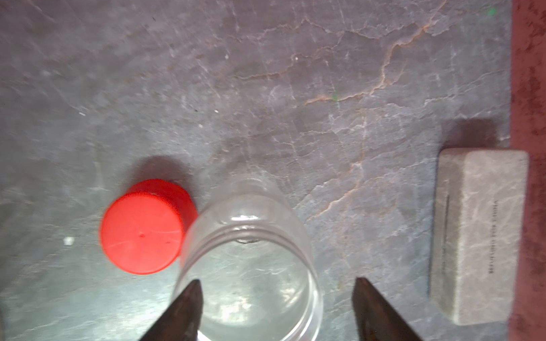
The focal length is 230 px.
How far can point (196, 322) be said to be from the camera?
9.1 centimetres

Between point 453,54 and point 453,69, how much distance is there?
0.044ft

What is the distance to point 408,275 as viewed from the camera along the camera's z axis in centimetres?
24.6

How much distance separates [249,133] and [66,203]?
16.9 centimetres

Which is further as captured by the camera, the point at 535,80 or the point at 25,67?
the point at 535,80

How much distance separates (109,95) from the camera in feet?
0.637

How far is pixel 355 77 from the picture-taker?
215 millimetres

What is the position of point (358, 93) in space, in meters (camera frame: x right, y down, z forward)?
(0.083, -0.070, 0.218)

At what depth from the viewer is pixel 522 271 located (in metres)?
0.292

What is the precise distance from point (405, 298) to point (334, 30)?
27.1cm

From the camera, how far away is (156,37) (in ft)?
0.633

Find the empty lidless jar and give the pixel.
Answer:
[250,234]

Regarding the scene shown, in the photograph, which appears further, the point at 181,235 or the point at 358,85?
the point at 358,85

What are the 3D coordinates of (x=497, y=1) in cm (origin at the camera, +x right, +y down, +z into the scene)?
(22.8, -16.0, 22.3)

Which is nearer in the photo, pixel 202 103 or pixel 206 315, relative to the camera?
pixel 206 315

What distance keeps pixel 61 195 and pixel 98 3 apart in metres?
0.154

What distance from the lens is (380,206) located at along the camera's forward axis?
0.765 feet

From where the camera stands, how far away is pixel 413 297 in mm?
249
